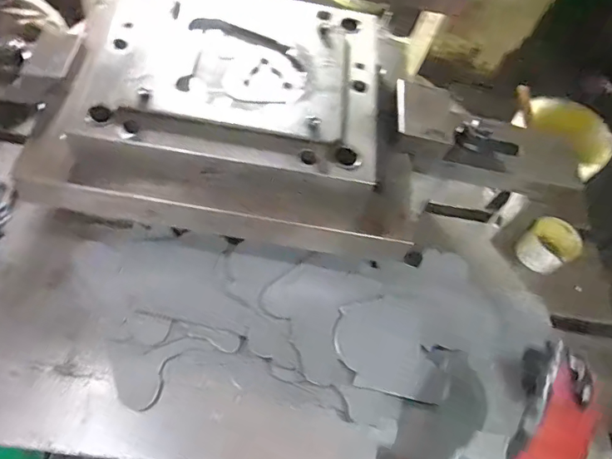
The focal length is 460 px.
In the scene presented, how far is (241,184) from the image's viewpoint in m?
0.50

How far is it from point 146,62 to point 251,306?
0.30 meters

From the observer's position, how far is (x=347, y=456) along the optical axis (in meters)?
0.53

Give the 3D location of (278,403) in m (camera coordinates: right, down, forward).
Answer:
(-0.033, 0.205, 0.533)

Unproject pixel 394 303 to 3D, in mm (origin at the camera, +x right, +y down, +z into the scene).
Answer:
(111, 95, 605)

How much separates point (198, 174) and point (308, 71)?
18.7cm

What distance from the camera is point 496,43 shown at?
0.87 meters

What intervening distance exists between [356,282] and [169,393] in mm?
267

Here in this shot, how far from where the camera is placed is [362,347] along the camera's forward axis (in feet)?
1.84

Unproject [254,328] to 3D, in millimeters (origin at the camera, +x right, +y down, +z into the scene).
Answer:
(-62, 118, 544)

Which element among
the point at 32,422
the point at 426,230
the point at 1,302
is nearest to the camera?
the point at 32,422

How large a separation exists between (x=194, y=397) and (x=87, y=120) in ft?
1.07

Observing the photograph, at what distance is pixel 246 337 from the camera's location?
1.778 feet

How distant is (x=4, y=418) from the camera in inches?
18.52

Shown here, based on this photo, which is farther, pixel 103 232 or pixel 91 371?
pixel 103 232

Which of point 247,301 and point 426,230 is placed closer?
point 247,301

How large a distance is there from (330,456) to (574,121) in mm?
600

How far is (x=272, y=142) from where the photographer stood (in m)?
0.49

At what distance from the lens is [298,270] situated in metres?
0.58

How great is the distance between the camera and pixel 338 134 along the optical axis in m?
0.51

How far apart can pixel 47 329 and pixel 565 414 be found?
553 millimetres

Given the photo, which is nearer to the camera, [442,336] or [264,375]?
[264,375]

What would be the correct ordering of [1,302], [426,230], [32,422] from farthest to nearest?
1. [426,230]
2. [1,302]
3. [32,422]
